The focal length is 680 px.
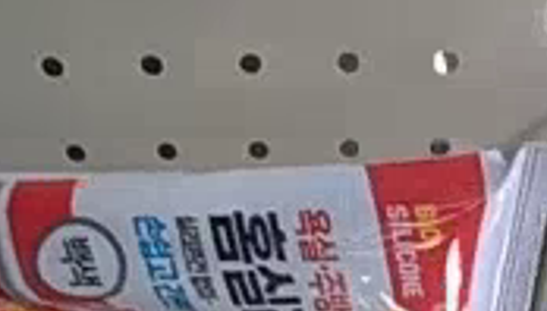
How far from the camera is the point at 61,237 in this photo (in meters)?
0.122

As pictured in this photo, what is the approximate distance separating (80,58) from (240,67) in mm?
46

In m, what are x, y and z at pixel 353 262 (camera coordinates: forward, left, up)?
(0.119, -0.014, -0.019)

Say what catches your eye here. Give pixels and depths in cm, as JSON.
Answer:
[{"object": "red glue tube", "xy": [165, 259], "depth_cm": 12.1}]

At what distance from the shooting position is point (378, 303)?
12.2 centimetres

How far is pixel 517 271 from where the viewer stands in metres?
0.125

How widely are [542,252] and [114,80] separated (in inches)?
5.39

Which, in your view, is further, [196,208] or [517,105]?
[517,105]

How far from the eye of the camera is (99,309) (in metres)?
0.127

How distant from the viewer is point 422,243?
118 millimetres

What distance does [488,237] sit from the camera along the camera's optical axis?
0.392ft

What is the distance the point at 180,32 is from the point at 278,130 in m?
0.041

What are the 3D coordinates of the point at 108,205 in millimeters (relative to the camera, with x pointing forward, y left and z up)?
(122, 28, -9)

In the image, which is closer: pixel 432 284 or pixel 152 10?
pixel 432 284

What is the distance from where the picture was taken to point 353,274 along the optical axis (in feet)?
0.393

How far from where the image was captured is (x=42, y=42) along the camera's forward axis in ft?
0.684
